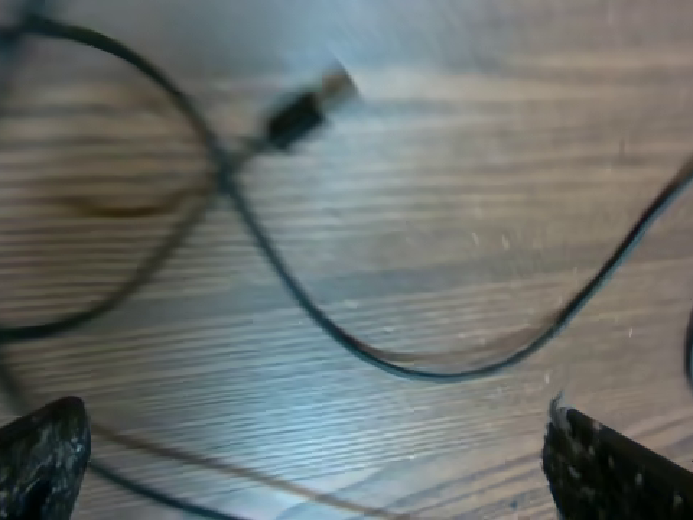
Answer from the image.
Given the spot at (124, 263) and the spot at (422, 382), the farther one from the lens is the spot at (422, 382).
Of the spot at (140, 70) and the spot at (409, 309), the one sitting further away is the spot at (409, 309).
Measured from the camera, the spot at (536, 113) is 17.5 centimetres away.
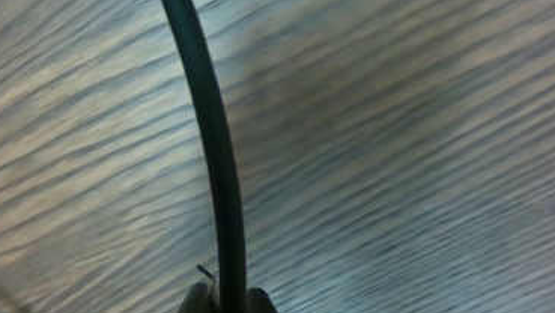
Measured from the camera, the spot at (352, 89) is 15.9 centimetres away.
